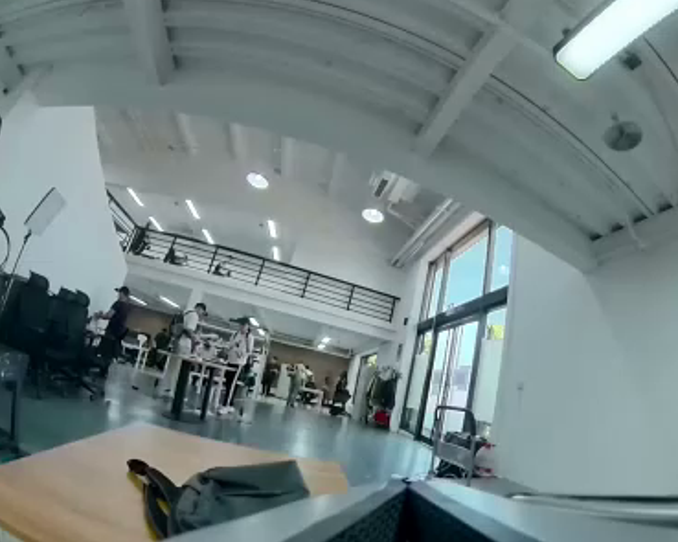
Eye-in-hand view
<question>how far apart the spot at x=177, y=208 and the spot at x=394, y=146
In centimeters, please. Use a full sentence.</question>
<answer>From the spot at x=177, y=208 to the spot at x=394, y=146 it is 745.8 centimeters.</answer>
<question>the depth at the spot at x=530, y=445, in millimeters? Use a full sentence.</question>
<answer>From the lens, the spot at x=530, y=445 is about 1992 millimeters away.</answer>
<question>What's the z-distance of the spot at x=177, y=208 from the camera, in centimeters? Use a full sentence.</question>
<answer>The camera sees the spot at x=177, y=208 at a depth of 764.2 centimeters.</answer>
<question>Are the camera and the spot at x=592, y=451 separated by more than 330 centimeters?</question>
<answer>Nope.</answer>
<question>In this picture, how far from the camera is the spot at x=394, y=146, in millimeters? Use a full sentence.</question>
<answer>In this image, the depth of the spot at x=394, y=146 is roughly 2012 millimeters.</answer>
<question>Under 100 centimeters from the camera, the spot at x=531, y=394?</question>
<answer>Nope.</answer>
